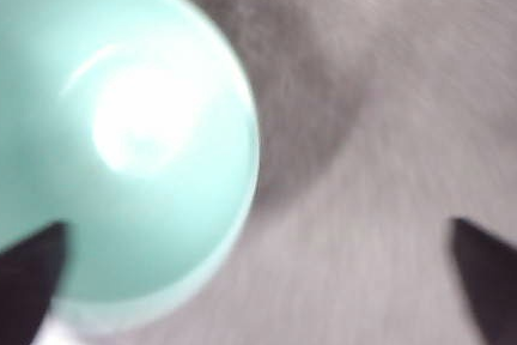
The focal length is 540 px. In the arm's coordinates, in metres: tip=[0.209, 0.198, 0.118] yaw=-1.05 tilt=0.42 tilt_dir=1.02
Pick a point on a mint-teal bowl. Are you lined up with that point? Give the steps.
Mint-teal bowl: at (0, 60)
Spot straight below the gripper: (311, 178)
Error right in the picture ~ -0.108 m
Error up in the picture ~ 0.045 m
Picture right, in the arm's axes = (cos(yaw), sin(yaw)) = (cos(-1.05), sin(-1.05)) = (0.498, -0.867)
Picture up, in the arm's axes = (-sin(yaw), cos(yaw)) = (0.867, 0.498)
Move = error right * picture right + error up * picture up = -0.108 * (0.498, -0.867) + 0.045 * (0.867, 0.498) = (-0.015, 0.116) m
New position = tip + move = (0.209, 0.198) + (-0.015, 0.116) = (0.194, 0.314) m
Distance to move = sqrt((-0.015)**2 + 0.116**2) = 0.117 m
Lined up (within 0.02 m)? 0.117 >= 0.02, so no
